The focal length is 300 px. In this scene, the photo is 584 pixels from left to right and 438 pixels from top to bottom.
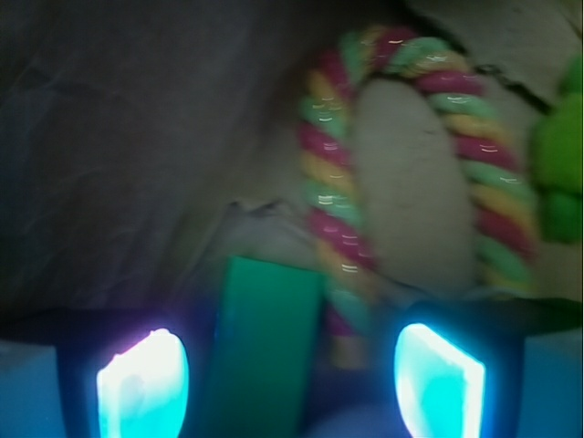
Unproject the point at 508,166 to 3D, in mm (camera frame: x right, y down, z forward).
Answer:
(101, -25, 125)

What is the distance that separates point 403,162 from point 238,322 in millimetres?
105

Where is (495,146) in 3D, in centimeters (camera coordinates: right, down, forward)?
(9.8, -3.4, 12.9)

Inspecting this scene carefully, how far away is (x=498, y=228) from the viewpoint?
0.122m

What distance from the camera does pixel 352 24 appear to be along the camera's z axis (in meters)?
0.154

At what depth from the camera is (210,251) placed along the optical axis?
0.135 m

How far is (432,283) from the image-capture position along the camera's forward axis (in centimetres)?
13.3

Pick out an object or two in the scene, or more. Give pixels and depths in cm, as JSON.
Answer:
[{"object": "small dark-green smooth-faced rectangular block", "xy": [265, 350], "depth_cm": 11.0}]

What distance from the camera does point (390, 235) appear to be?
0.458 feet

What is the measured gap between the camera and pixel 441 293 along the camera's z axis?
5.21 inches

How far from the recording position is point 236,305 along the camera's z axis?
0.371 ft

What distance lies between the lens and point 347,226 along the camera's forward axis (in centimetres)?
11.9

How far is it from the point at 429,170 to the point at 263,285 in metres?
0.096

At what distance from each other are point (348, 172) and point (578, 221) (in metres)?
0.111
